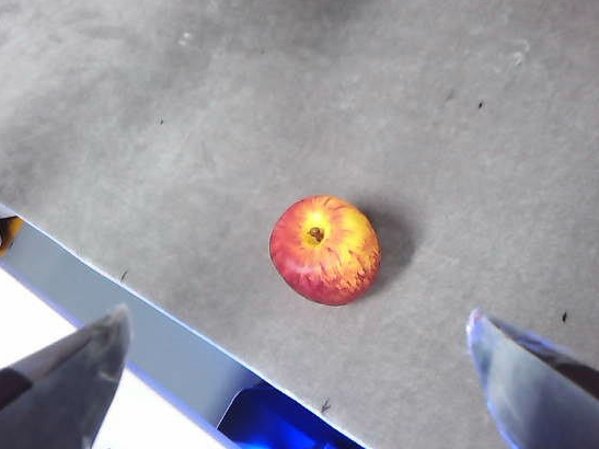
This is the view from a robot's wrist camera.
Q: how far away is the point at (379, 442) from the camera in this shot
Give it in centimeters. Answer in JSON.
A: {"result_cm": 31.8}
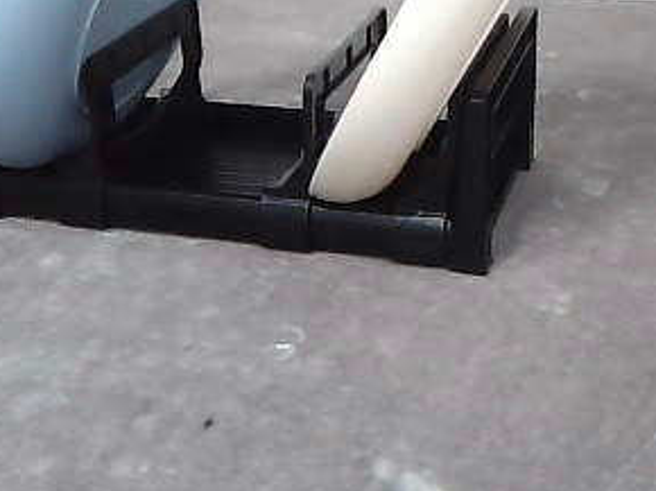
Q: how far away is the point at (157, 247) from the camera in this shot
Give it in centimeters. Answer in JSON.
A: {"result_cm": 46.2}
